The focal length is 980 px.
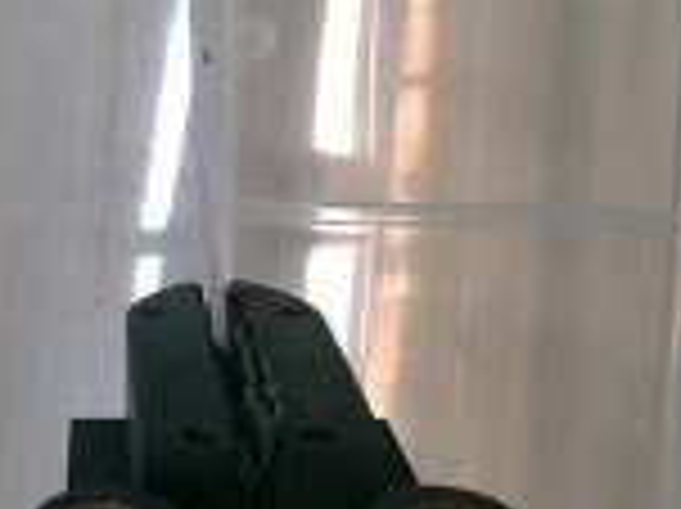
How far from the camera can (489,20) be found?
28.9 cm

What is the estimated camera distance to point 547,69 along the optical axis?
0.288 metres

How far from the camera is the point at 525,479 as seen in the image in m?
0.283

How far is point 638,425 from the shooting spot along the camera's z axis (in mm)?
282

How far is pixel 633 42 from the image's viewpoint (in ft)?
0.933

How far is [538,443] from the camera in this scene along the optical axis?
0.928ft

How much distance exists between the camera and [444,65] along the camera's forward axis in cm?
28.7

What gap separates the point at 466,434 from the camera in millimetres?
282

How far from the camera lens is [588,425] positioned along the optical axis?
0.927 feet
